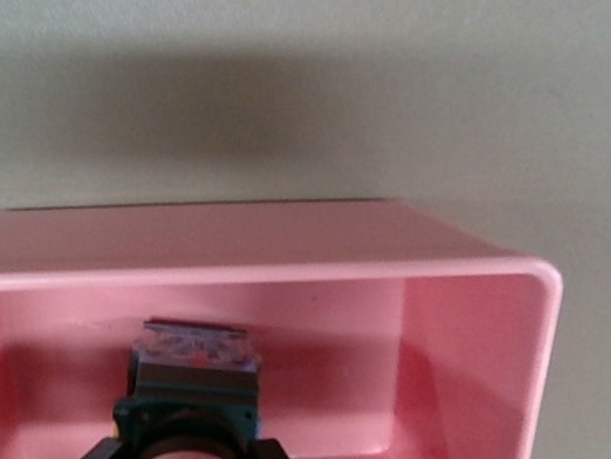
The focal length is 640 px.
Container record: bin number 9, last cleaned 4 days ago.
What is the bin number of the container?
The container's bin number is 9.
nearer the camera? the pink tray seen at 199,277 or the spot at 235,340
The pink tray seen at 199,277.
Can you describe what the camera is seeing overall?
A pink container with a rounded corner and an open front fills the lower part of the view, against a plain, light grey-beige surface. A dark gripper with a clear, purplish tip reaches in from the bottom edge. Soft shadows fall on the plain surface and inside the container.
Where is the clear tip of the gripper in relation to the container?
The clear tip is over the inside of the container.
